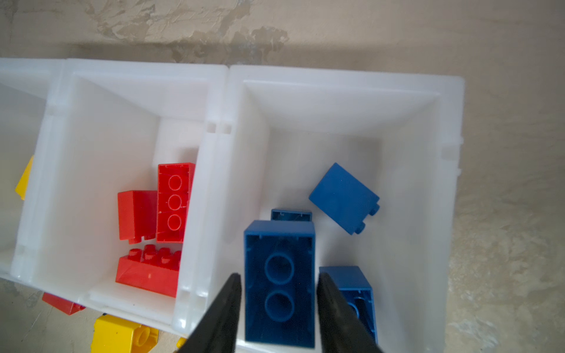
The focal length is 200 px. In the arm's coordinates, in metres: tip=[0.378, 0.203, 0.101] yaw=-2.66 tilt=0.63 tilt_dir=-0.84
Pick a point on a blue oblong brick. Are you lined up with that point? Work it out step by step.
Blue oblong brick: at (280, 281)
Where the gripper would land if it went straight down: (280, 288)
Gap right in the image: about 0.001 m
Gap up in the image: about 0.006 m
Image right, in the arm's axes = (cos(yaw), sin(yaw)) = (cos(-2.66), sin(-2.66)) = (-0.886, -0.463)
Image up, in the arm's axes = (-sin(yaw), cos(yaw)) = (0.463, -0.886)
Move = gap right * image right + gap up * image up = 0.001 * (-0.886, -0.463) + 0.006 * (0.463, -0.886) = (0.002, -0.006) m
New position = tip + move = (0.378, 0.203) + (0.002, -0.006) = (0.380, 0.197) m
Length of the move = sqrt(0.002^2 + (-0.006)^2) = 0.006 m
Lined up (within 0.02 m)? 0.006 < 0.02, so yes
